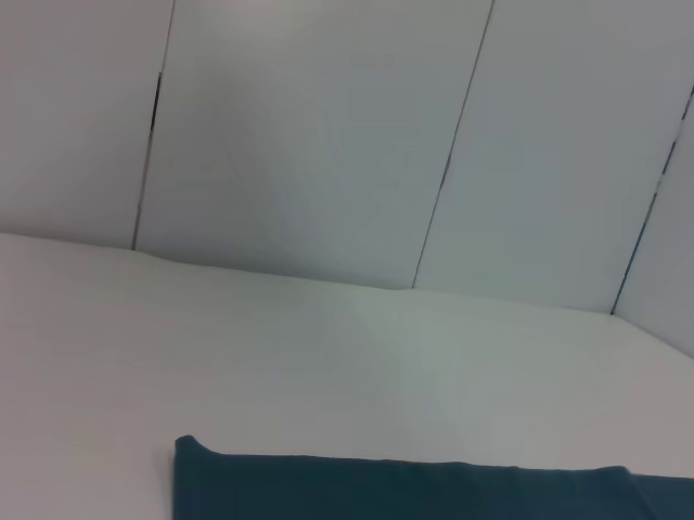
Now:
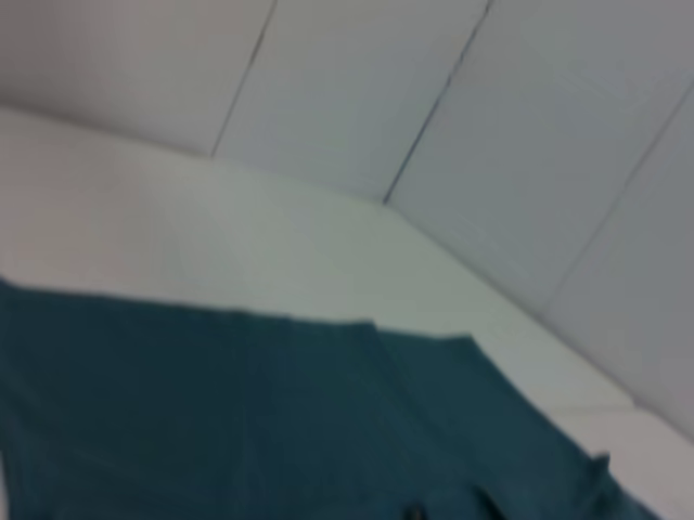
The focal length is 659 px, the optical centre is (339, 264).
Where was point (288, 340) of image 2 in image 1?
[518, 497]
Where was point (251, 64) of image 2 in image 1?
[440, 191]
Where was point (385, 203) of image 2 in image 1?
[612, 315]
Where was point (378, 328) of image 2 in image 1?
[631, 472]
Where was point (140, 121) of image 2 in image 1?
[338, 264]
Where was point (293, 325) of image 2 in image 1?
[521, 476]
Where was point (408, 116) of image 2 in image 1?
[623, 216]
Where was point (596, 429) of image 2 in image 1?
out of view
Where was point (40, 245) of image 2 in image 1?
[242, 403]
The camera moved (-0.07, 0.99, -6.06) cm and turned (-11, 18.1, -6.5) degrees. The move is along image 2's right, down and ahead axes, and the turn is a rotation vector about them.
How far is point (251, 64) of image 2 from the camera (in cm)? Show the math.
Same point in image 1: (440, 191)
Lens distortion: small
Without the rotation = (440, 191) rotated by (11, -18.1, 6.5) degrees = (245, 58)
Shift in x = 245 − 251 = -6 px, too small to triangulate
Estimated depth ≈ 95.0 cm
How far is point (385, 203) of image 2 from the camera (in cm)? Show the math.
Same point in image 1: (612, 315)
Lens distortion: small
Without the rotation = (612, 315) rotated by (11, -18.1, 6.5) degrees = (390, 205)
Shift in x = 390 − 385 = 5 px, too small to triangulate
Estimated depth ≈ 126.3 cm
